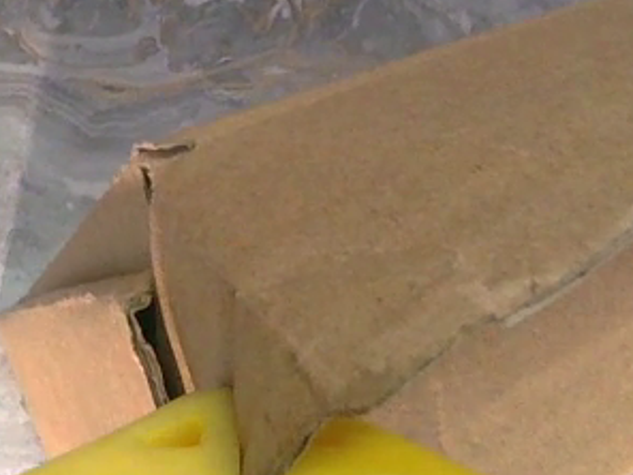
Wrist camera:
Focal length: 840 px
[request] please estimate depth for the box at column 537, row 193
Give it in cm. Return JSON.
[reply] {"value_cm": 10.2}
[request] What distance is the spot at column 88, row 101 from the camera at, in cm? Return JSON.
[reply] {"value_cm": 25.4}
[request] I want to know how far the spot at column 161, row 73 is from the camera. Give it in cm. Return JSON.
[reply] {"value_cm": 26.6}
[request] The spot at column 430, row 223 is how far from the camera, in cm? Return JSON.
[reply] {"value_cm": 9.6}
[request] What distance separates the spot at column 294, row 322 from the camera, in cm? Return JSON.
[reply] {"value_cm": 8.2}
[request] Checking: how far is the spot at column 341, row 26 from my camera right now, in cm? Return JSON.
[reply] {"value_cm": 29.8}
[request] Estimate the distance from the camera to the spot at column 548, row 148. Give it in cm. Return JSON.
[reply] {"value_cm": 11.1}
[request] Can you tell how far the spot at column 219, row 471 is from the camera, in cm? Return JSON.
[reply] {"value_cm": 7.5}
